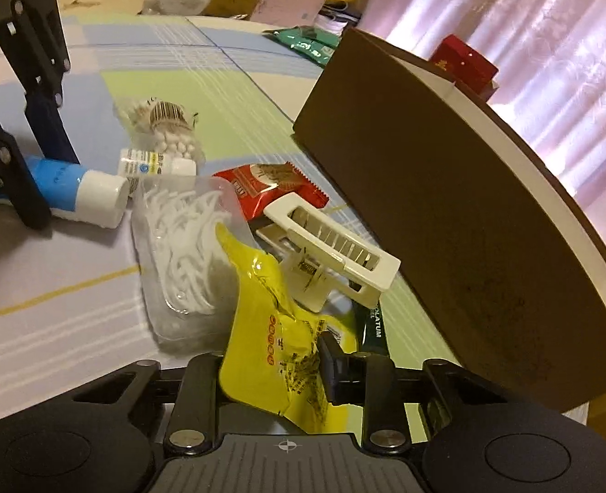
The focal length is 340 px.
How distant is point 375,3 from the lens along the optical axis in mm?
1375

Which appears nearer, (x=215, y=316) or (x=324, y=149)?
(x=215, y=316)

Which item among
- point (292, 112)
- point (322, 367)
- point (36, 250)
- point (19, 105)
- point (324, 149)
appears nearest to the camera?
point (322, 367)

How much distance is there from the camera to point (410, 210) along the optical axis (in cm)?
24.3

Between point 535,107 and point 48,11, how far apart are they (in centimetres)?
155.9

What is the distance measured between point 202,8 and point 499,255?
4.047 ft

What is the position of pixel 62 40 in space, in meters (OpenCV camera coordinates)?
(-0.133, -0.118, 0.129)

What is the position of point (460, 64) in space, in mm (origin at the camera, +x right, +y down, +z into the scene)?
(247, -284, 439)

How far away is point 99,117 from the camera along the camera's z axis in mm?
198

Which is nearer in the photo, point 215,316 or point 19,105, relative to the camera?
point 215,316

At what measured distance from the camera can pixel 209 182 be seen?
0.172 metres

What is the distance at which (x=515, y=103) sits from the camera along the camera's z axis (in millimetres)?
1166

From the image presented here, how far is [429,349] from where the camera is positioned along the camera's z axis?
0.211m

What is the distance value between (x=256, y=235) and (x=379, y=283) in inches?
2.92

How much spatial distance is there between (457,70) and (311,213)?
43.2 centimetres

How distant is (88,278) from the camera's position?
5.25 inches

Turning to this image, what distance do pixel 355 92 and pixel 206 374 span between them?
0.243 m

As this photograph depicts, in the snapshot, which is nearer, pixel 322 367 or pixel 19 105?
pixel 322 367

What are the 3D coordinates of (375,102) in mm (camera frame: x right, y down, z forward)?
(56, -111, 242)

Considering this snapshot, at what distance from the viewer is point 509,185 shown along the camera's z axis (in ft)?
0.601

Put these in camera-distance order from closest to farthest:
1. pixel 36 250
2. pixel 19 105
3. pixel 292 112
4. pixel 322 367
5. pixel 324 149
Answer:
pixel 322 367 < pixel 36 250 < pixel 19 105 < pixel 324 149 < pixel 292 112

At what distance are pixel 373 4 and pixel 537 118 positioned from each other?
957mm

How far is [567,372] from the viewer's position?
165mm
